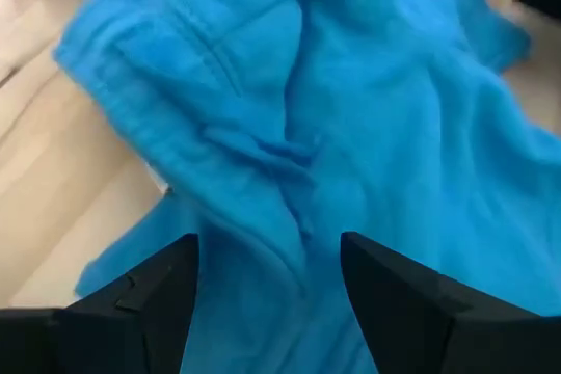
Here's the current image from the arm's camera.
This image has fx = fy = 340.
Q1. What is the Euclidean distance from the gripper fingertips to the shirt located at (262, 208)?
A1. Something like 1.5cm.

